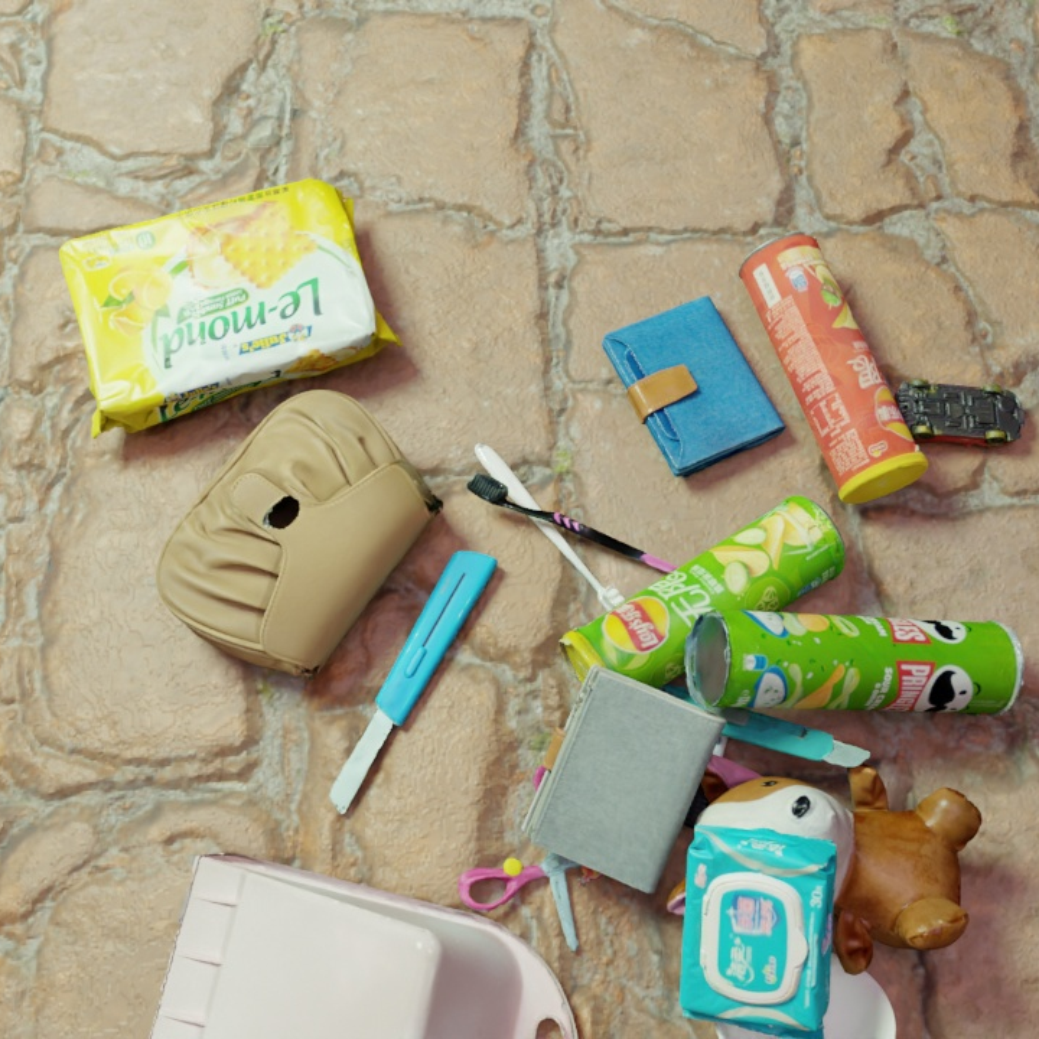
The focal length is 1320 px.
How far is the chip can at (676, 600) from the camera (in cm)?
98.2
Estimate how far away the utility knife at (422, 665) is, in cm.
98.0
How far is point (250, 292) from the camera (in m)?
1.008
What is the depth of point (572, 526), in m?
1.006
